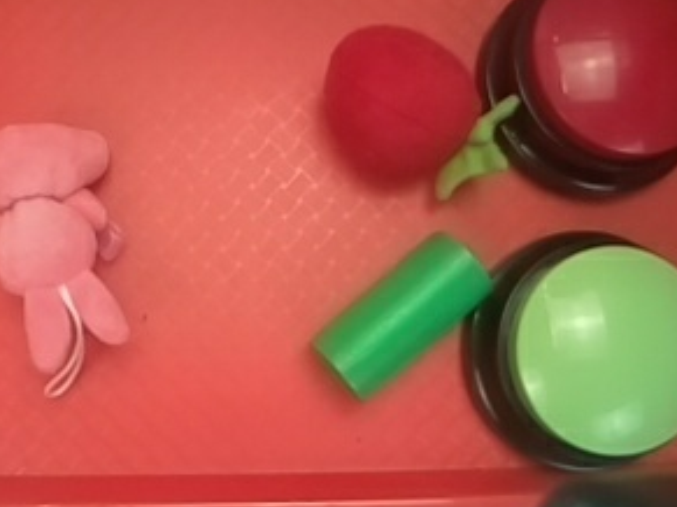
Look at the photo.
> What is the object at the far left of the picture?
It is a pink plush toy with a small loop of cord attached.
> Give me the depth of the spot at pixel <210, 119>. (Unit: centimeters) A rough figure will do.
29
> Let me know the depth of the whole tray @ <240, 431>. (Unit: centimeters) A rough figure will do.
27
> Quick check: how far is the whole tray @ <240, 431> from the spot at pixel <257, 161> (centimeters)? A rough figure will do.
10
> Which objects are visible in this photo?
The photo shows a pink plush toy, a red plush item with a green stem, a green cylinder, and a red and a green dome-shaped button with black bases, all on a red surface.
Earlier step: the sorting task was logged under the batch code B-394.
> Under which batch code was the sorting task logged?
The sorting task was logged under batch code B-394.
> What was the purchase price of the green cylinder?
The photo cannot show its price.
